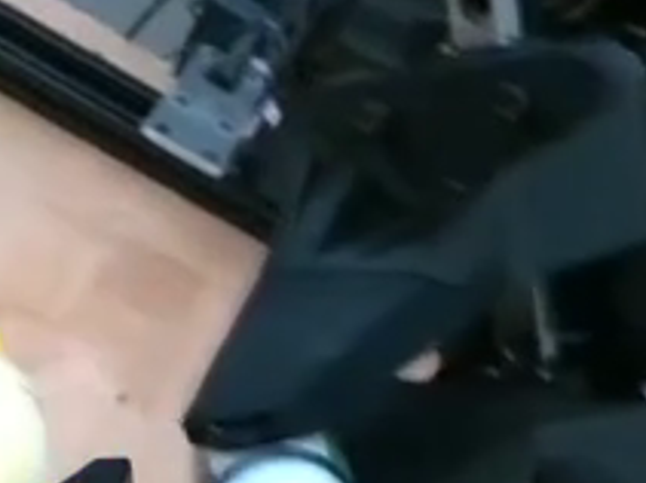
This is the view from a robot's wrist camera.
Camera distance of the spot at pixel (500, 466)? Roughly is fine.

Somewhere near 15 cm.

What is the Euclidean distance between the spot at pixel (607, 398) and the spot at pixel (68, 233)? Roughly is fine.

I'd say 33 cm.

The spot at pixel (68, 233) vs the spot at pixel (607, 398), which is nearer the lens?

It's the spot at pixel (607, 398).

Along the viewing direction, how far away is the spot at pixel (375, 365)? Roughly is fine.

13 cm.

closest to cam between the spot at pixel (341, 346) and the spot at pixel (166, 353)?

The spot at pixel (341, 346) is nearer.

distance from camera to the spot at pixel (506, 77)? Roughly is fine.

Around 15 cm.

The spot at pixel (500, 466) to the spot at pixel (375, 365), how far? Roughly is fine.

I get 3 cm.

